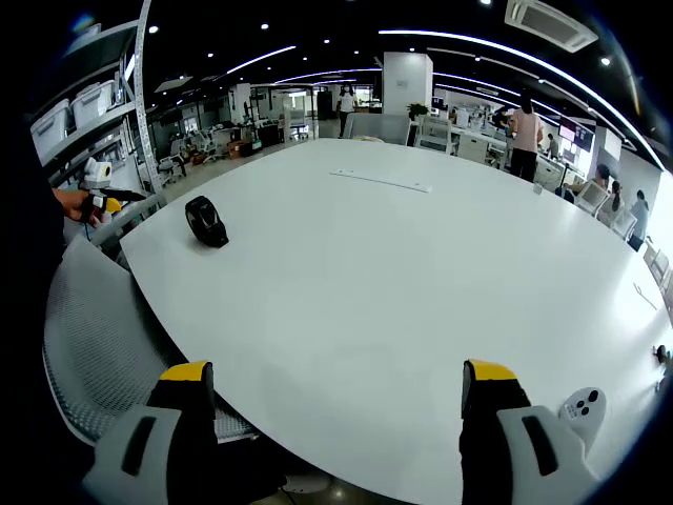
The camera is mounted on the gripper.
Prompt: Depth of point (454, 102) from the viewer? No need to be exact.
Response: Estimated at 421 cm.

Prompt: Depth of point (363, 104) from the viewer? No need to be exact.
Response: Estimated at 504 cm.

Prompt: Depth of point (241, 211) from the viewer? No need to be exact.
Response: Estimated at 47 cm.

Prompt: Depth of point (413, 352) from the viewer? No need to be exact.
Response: Estimated at 22 cm.

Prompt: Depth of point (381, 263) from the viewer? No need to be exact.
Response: Estimated at 33 cm.

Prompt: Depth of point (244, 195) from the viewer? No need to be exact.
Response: Estimated at 55 cm.

